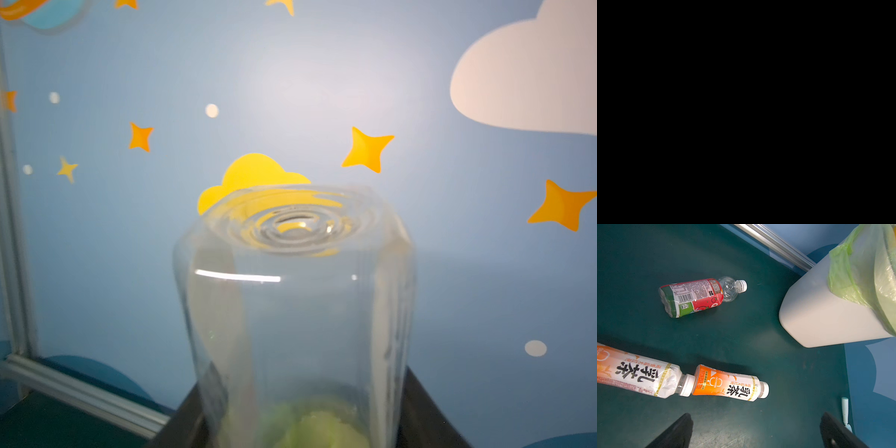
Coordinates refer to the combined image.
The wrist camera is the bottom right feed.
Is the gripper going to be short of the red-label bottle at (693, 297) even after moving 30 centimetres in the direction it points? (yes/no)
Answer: no
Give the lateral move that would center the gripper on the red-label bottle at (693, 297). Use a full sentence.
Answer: Measured sideways from the fingers, the position of the red-label bottle at (693, 297) is 5.0 inches to the left.
